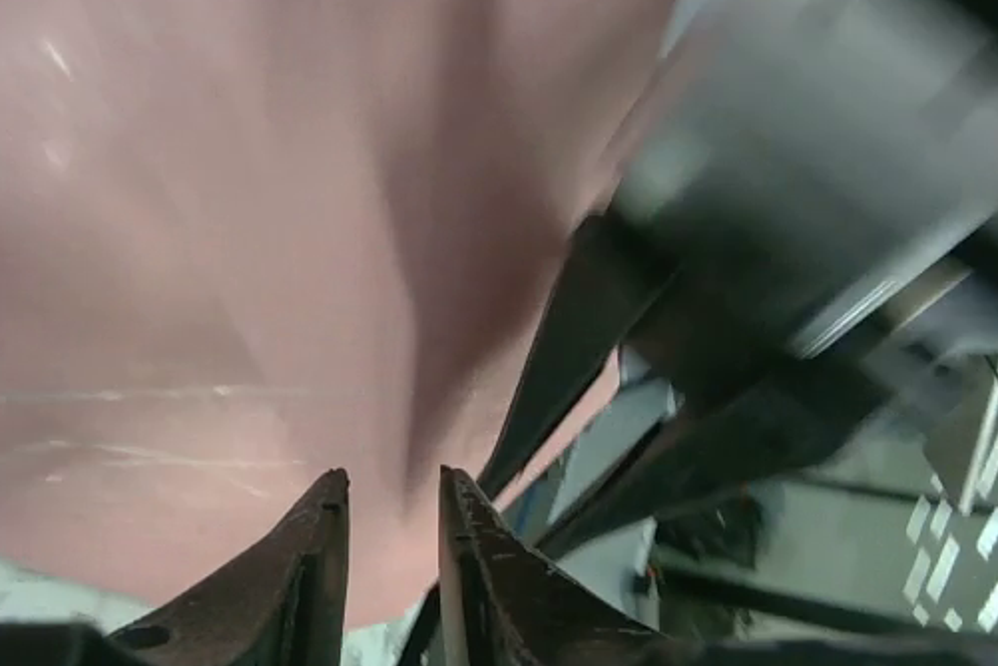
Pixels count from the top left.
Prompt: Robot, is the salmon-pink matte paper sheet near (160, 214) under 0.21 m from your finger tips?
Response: yes

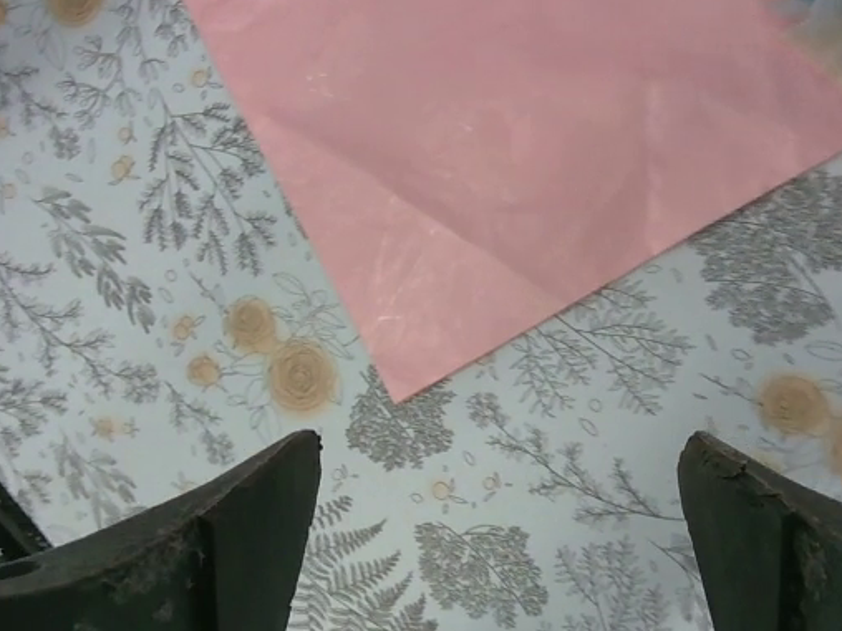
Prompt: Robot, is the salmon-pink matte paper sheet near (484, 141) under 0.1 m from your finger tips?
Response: no

